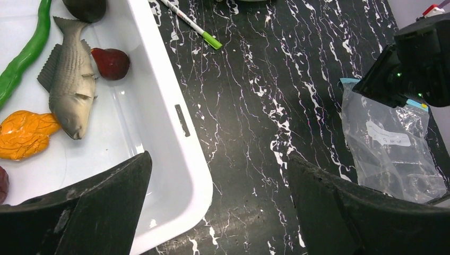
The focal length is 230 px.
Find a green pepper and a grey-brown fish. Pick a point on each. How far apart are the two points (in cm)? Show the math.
Green pepper: pixel (25, 58), depth ≈ 32.1 cm
Grey-brown fish: pixel (66, 78), depth ≈ 31.8 cm
Difference in the image plane ≈ 6.7 cm
Depth difference = 32.1 - 31.8 = 0.3 cm
Distance = √(difference in the image plane² + depth difference²) = √(6.7² + 0.3²) = 6.7 cm
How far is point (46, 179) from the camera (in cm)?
31.1
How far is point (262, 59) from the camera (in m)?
0.49
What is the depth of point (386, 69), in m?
0.40
